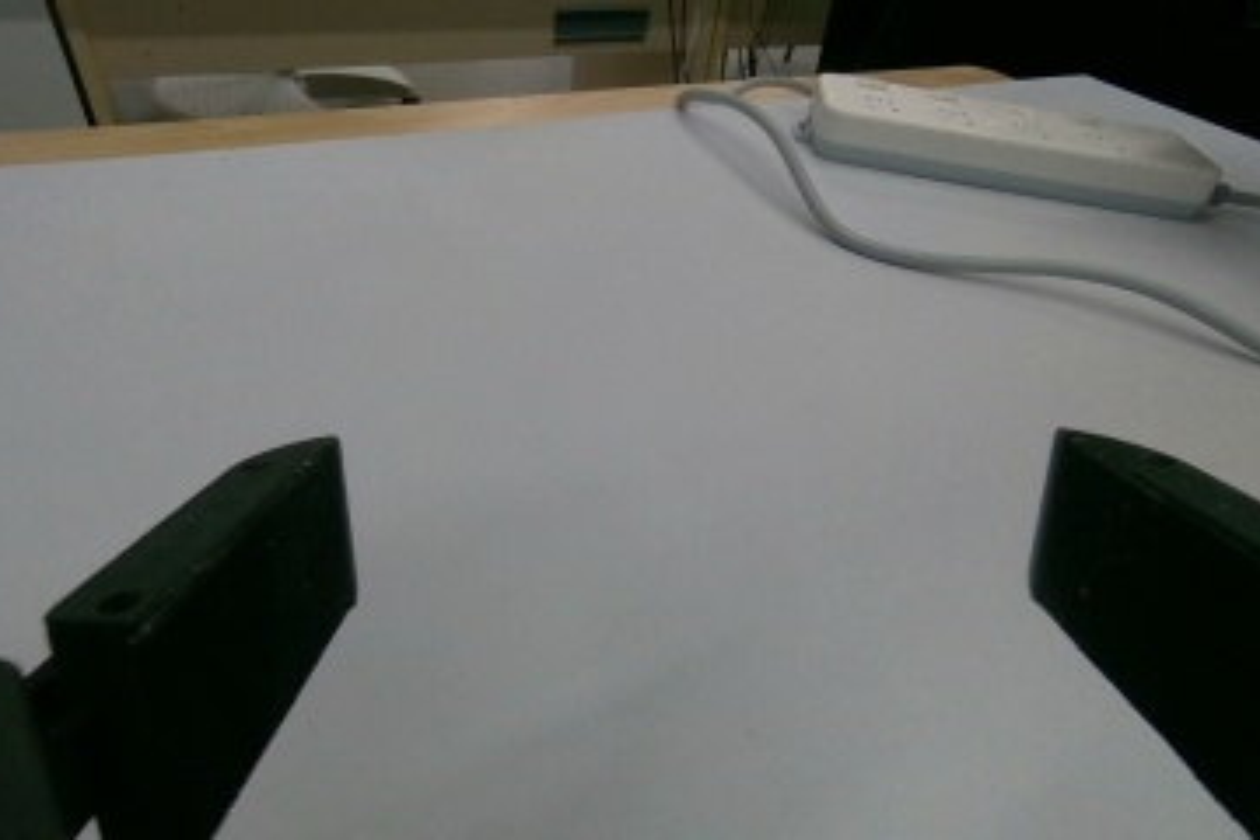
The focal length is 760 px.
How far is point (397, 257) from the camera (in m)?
0.299
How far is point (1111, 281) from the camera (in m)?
0.334
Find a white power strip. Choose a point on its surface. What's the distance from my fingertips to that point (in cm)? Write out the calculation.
Where the fingertips would meet: pixel (677, 470), depth ≈ 11.4 cm
White power strip: pixel (1083, 159), depth ≈ 40.4 cm
Ahead = object depth - fingertip depth = 40.4 - 11.4 = 29.0 cm
Right of the fingertips ≈ 24.2 cm
Down from the fingertips ≈ -14.8 cm
Distance = √(ahead² + right² + down²) = √(29.0² + 24.2² + (-14.8)²) = 40.6 cm
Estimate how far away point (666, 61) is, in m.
1.596
